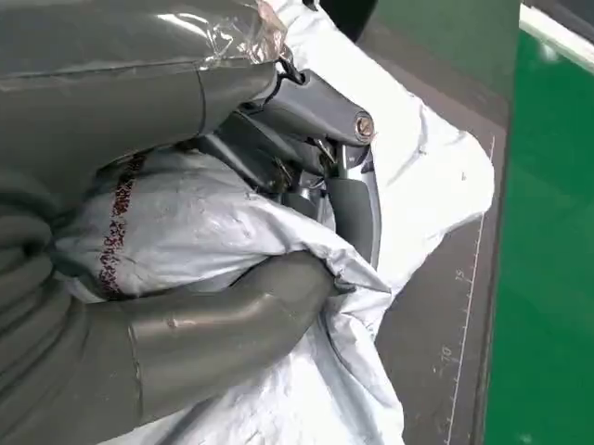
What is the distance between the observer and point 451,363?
0.580 ft

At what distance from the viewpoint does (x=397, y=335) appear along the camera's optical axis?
176 millimetres

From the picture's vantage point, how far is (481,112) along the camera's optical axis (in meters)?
0.29

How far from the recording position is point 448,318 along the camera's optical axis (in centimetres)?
18.9

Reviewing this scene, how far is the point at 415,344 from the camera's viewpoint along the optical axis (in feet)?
0.58

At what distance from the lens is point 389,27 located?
31.2 centimetres

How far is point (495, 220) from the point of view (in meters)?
0.24

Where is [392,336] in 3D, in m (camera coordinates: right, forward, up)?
(0.043, 0.175, -0.051)

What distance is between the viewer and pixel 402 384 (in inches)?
6.46

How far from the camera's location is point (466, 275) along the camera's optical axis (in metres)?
0.21
